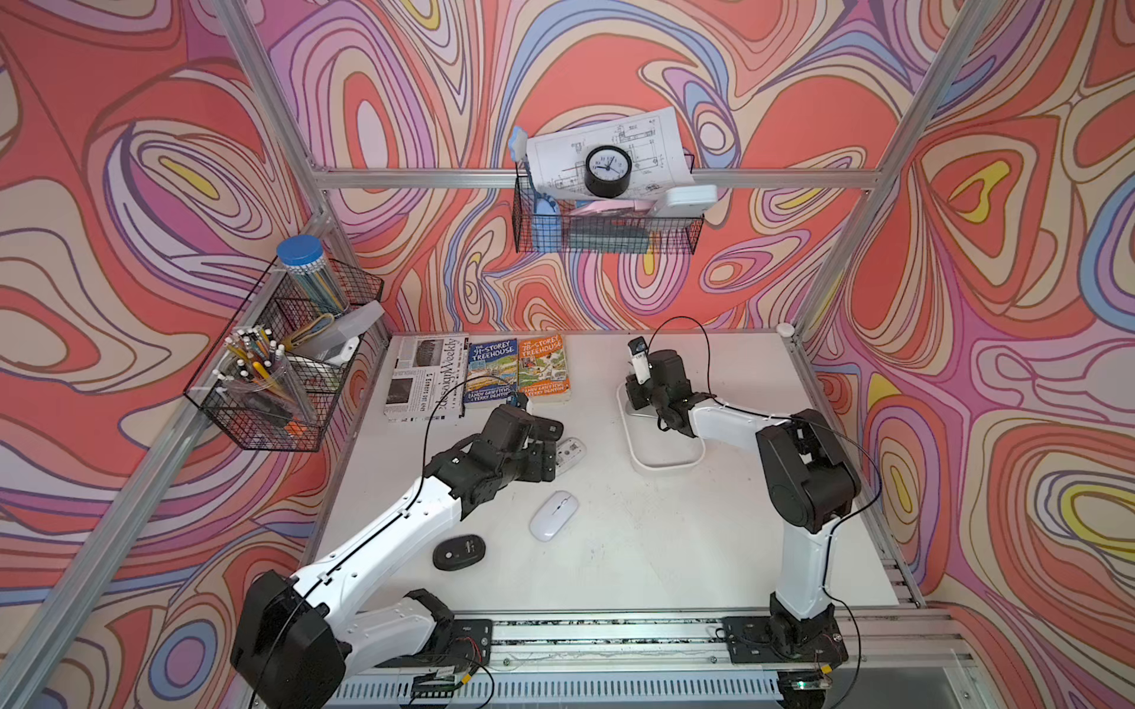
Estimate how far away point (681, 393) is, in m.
0.794
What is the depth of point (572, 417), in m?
1.046
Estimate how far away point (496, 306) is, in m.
1.201
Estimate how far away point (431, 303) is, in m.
1.183
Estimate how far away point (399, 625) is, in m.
0.568
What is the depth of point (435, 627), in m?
0.636
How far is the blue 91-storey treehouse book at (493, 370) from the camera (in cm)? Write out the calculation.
Opposite edges: (468, 370), (518, 370)
Physical size ~ 13.0 cm
Size in the image = 518 - 468 = 50 px
Focal length ~ 430 px
Depth = focal length * physical size / size in the image = 430 * 13.0 / 50 = 111.8 cm
